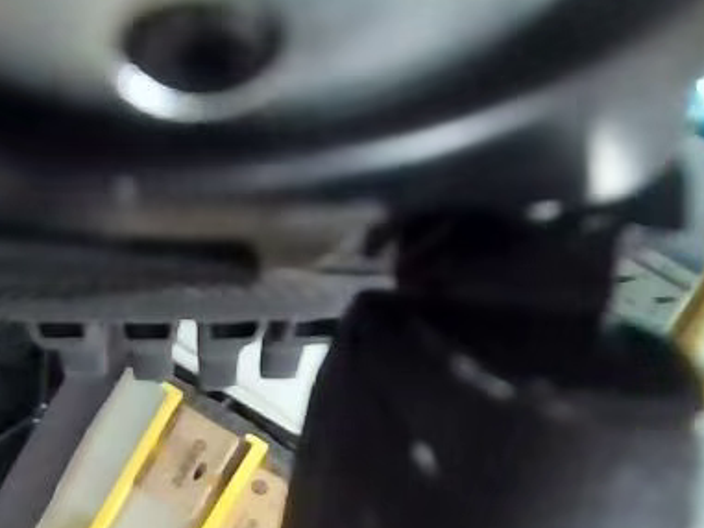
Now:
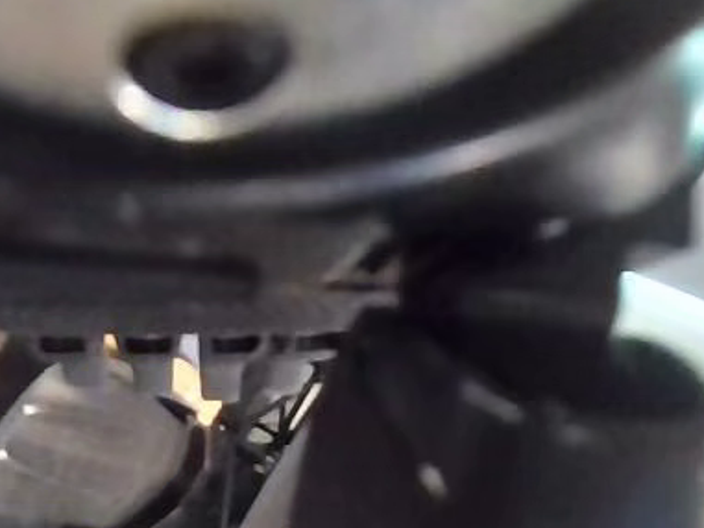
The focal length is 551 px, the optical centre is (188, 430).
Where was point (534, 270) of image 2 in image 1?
on the gripper
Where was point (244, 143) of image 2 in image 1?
moved
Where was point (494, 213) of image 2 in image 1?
on the gripper
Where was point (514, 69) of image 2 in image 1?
on the gripper
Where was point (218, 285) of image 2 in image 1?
on the gripper
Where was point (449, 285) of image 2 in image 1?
on the gripper
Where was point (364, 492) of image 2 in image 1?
on the gripper
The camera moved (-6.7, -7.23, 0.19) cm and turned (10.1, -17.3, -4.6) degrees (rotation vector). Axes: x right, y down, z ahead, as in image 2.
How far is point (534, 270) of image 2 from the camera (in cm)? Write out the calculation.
In image 1: it moves with the camera, so can't triangulate
Estimated depth: about 5.0 cm
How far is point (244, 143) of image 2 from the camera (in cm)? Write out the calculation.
In image 1: it moved, so can't triangulate
Estimated depth: about 4.8 cm
